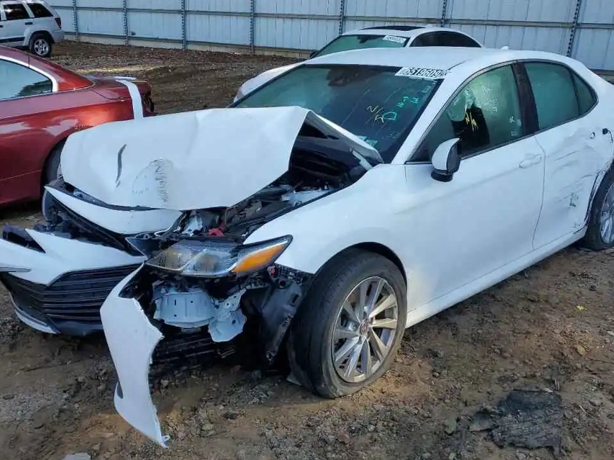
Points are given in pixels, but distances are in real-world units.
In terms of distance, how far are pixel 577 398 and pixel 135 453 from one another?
7.18ft

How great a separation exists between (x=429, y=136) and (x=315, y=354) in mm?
1379

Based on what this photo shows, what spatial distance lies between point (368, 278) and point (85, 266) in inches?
54.5

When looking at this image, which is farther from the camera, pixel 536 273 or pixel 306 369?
pixel 536 273

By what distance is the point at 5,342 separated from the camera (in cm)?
366

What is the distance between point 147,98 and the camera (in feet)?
21.7

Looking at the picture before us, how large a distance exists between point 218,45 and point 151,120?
55.3ft

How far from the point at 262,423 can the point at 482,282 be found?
1638 mm

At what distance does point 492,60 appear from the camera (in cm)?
396

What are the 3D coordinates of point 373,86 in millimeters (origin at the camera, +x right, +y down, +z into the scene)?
(407, -881, 3872)

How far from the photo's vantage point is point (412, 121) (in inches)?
138

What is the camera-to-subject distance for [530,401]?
321cm

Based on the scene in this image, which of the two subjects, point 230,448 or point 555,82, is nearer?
point 230,448

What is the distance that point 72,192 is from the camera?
3565 millimetres

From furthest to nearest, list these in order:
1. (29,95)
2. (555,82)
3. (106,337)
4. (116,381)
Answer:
(29,95), (555,82), (116,381), (106,337)

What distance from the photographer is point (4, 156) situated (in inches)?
206

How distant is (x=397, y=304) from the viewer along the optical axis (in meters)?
3.27

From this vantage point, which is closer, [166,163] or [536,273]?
[166,163]

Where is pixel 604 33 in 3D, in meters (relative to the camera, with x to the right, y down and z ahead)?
(6.17, -4.09, 13.17)

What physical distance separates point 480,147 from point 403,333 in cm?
118

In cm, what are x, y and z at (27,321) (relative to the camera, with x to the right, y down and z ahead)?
(-151, 50, 342)

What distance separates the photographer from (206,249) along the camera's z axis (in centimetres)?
277

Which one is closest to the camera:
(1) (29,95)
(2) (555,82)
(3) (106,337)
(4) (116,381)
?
(3) (106,337)
